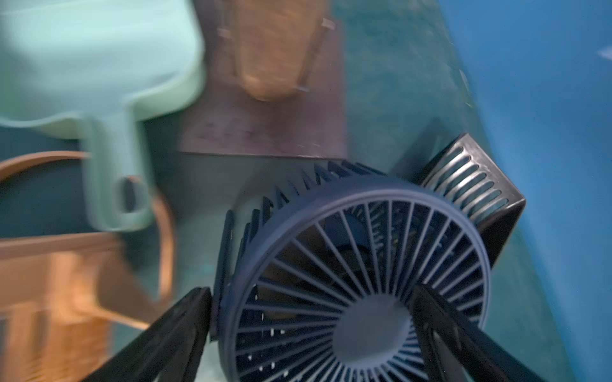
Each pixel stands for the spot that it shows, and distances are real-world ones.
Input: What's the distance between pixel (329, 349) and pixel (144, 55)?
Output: 24.3 cm
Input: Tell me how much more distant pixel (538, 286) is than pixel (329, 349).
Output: 14.7 cm
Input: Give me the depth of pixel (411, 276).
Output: 9.3 cm
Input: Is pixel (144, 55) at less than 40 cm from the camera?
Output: yes
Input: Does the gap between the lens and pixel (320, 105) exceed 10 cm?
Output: yes
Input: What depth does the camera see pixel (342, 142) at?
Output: 21.5 cm
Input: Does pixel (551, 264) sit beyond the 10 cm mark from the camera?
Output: yes
